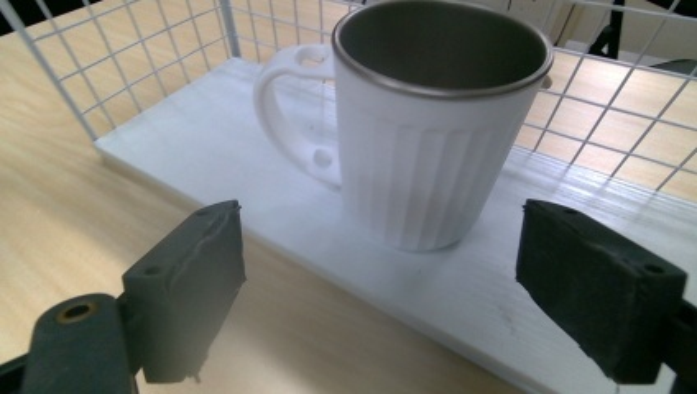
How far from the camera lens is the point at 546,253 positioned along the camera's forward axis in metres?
0.088

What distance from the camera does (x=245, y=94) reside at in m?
0.302

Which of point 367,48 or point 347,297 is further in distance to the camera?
point 347,297

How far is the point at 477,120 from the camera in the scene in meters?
0.123

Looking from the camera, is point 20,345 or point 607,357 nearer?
point 607,357

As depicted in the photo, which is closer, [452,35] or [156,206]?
[452,35]

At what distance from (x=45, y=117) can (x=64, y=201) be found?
0.391 ft

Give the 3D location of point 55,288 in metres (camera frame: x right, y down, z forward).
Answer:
(-0.164, 0.051, 0.198)

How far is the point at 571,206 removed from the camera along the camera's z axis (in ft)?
0.707

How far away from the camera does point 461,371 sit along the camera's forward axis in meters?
0.168

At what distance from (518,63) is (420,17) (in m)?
0.051

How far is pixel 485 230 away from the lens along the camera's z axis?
0.667ft

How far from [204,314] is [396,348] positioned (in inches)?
4.84

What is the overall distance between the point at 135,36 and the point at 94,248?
0.997 ft

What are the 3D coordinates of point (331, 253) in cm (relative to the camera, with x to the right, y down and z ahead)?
(-0.9, 3.0, 19.4)

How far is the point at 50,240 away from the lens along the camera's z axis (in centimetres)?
22.0

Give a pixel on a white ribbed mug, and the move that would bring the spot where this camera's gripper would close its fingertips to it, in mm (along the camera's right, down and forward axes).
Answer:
(436, 148), offset (24, -27, 21)

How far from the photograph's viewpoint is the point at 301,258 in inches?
7.69
